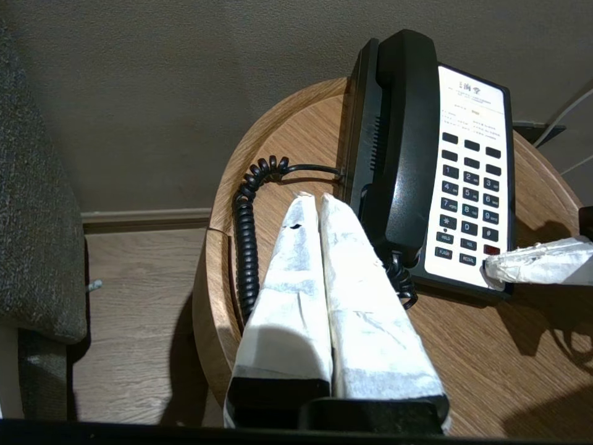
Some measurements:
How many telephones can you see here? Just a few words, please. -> Just one telephone.
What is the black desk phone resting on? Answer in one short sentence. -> The phone is on a round wooden table.
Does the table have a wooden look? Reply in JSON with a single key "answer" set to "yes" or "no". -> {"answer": "yes"}
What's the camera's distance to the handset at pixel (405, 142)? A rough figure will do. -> 303mm.
